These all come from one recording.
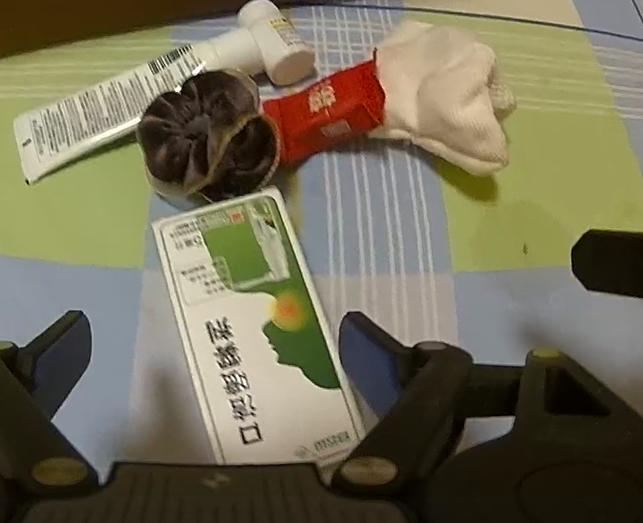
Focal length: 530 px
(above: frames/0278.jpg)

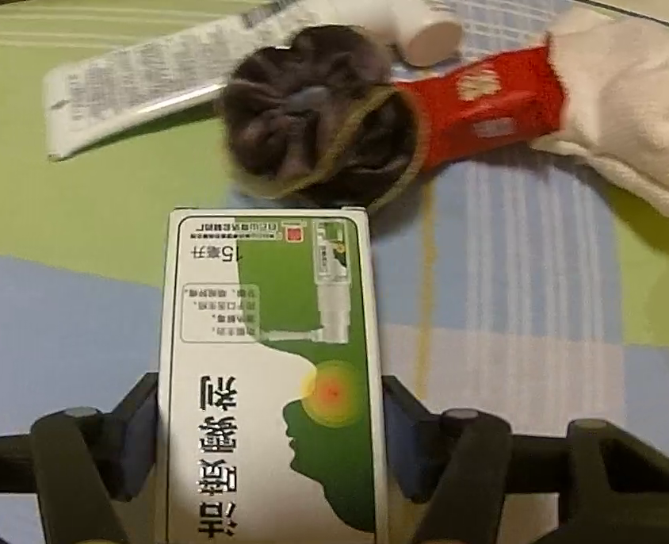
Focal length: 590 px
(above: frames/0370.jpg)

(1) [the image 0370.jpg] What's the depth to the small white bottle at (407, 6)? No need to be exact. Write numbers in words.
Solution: Eight inches
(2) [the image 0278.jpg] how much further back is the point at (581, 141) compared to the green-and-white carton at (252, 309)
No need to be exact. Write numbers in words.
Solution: Four inches
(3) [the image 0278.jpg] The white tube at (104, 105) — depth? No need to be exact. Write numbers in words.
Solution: Ten inches
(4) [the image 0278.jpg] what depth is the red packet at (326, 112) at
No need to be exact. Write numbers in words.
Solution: Ten inches
